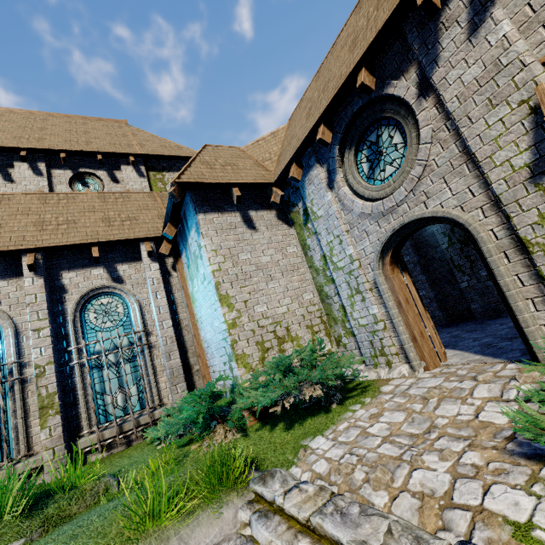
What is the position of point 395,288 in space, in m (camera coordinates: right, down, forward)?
(2.64, 0.34, 5.85)

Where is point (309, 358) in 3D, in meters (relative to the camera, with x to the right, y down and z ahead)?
(0.77, 1.80, 5.68)

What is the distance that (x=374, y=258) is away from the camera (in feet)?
19.5

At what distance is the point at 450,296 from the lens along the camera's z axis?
10234mm

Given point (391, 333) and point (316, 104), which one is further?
point (316, 104)

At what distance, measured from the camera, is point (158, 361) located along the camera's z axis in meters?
8.46

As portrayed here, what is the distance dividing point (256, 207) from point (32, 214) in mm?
7402

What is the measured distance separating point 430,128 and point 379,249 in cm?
231

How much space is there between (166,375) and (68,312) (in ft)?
11.0

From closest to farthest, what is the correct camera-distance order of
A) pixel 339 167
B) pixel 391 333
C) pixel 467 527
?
pixel 467 527 → pixel 391 333 → pixel 339 167

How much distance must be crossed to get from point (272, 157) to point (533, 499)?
32.0 ft

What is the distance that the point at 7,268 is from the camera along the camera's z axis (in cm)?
764

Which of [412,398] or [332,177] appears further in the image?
[332,177]

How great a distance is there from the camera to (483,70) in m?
3.86

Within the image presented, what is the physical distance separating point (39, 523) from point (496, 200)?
329 inches

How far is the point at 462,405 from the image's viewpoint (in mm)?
3801

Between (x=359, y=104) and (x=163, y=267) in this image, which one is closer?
(x=359, y=104)

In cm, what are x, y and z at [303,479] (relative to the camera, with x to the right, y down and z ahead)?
(44, 293, 385)

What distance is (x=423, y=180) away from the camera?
491 centimetres

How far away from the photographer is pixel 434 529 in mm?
2371

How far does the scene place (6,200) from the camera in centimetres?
923

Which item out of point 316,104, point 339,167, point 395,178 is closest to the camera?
point 395,178

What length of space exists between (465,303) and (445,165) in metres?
7.24
